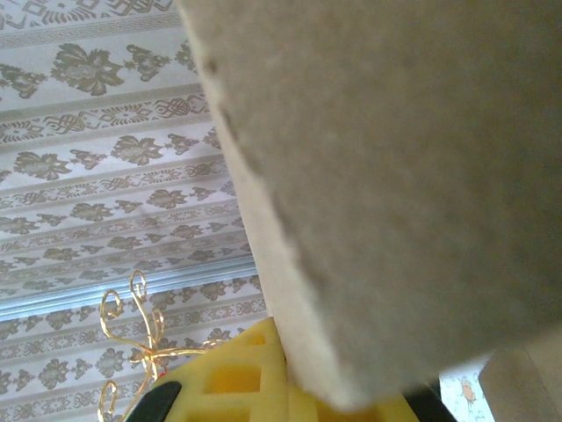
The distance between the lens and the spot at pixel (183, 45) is 0.367 m.
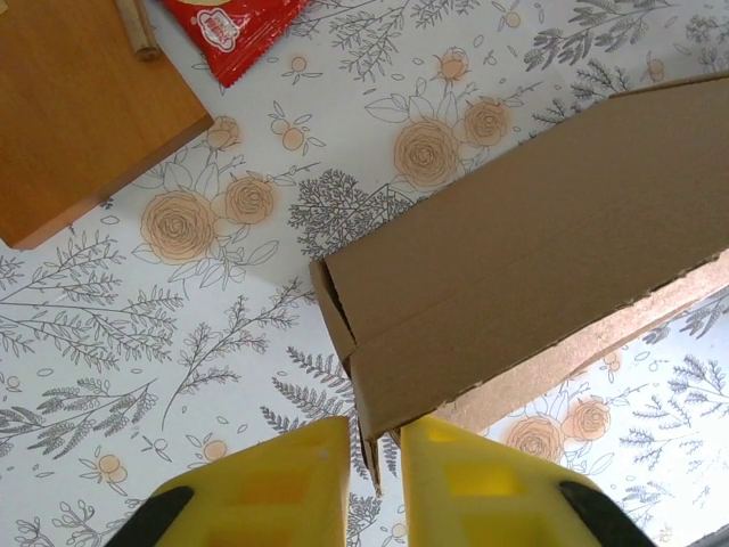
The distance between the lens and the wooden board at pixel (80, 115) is 0.219 m.
